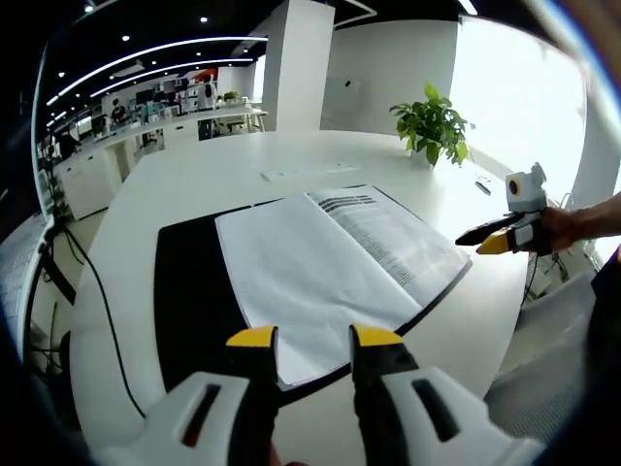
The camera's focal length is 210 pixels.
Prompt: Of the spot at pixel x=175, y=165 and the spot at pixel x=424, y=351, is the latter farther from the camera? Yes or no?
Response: No

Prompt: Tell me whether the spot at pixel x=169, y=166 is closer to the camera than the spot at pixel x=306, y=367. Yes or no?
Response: No

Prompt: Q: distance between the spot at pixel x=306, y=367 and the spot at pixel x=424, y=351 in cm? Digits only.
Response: 13.5

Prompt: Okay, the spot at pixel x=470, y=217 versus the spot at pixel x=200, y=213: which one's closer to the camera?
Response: spot at pixel x=200, y=213

